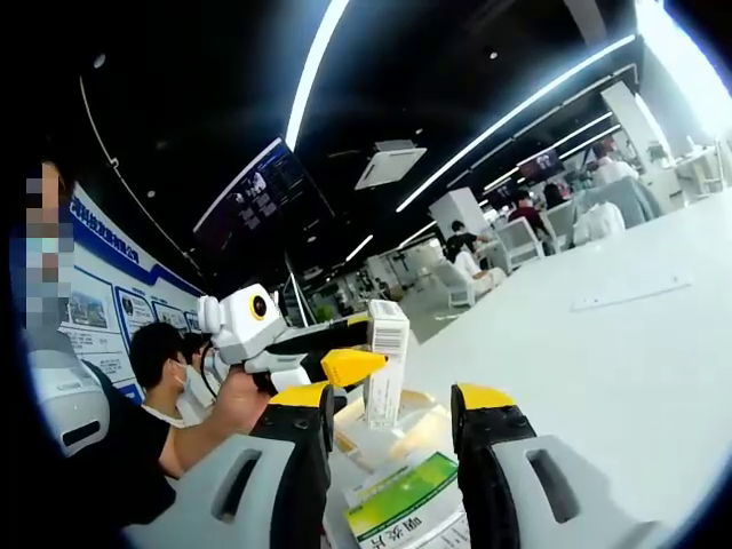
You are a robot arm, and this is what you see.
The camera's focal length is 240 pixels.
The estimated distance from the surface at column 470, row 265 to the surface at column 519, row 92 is 302.6 centimeters.
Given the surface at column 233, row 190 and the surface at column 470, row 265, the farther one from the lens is the surface at column 470, row 265.
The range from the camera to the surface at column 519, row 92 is 255.7 centimeters.
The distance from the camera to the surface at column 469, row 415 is 7.4 centimeters.
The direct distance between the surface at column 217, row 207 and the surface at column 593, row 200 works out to 178.1 centimeters.
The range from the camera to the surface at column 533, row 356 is 36.2 centimeters.
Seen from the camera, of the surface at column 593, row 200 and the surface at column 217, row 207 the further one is the surface at column 593, row 200.
